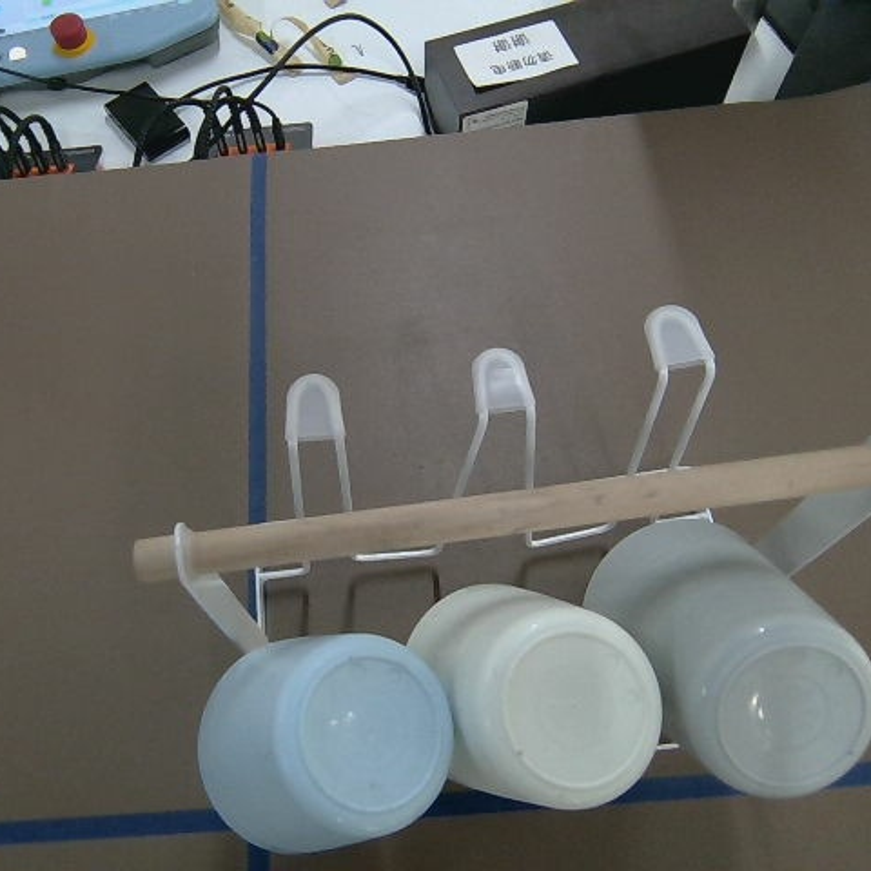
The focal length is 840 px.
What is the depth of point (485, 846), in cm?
37.4
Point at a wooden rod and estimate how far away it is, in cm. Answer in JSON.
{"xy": [748, 481], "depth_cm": 25.6}
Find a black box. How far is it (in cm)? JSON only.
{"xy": [648, 55], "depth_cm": 61.1}
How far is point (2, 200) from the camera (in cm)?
55.7
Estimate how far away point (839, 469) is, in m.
0.254
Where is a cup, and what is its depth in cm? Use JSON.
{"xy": [770, 688], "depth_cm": 24.0}
